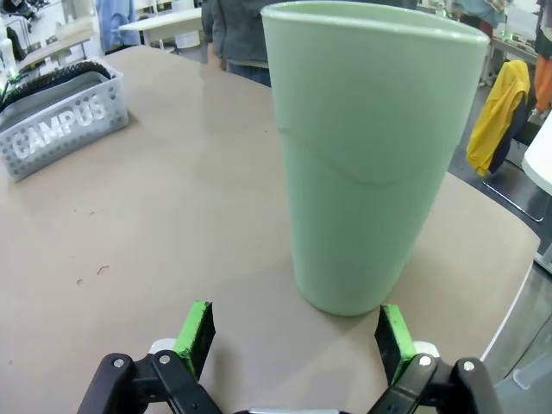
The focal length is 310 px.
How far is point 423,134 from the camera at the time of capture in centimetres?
8.9

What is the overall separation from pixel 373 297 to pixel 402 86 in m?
0.111

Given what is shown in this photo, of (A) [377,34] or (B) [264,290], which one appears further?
(B) [264,290]

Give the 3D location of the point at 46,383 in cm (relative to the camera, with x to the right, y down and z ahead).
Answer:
(-15.0, 11.1, 15.0)

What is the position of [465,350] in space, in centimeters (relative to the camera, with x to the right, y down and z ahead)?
(10.4, 7.1, 13.5)

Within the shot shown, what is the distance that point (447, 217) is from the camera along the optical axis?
20.9cm

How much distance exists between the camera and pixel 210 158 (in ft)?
1.026

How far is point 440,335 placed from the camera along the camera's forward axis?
146 millimetres

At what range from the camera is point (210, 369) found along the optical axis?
0.155m

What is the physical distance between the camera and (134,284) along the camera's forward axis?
0.207 m

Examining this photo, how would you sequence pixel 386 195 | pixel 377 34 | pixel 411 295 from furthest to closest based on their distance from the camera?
pixel 411 295 → pixel 386 195 → pixel 377 34

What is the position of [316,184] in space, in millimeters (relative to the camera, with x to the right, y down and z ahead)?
(17, -12, 117)

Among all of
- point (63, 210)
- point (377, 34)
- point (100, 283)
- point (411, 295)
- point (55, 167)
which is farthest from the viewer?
point (55, 167)

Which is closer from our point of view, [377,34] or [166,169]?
[377,34]

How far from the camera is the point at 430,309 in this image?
0.522 feet

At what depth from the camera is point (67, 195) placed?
30.6 centimetres

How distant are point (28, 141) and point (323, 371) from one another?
1.350ft

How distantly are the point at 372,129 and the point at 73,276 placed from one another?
0.243 metres

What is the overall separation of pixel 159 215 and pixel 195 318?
0.160 metres

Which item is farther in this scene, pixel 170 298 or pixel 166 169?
pixel 166 169

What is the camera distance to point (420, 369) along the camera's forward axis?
0.083 m

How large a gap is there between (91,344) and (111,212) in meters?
0.138

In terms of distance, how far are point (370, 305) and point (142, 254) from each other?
16.8 centimetres
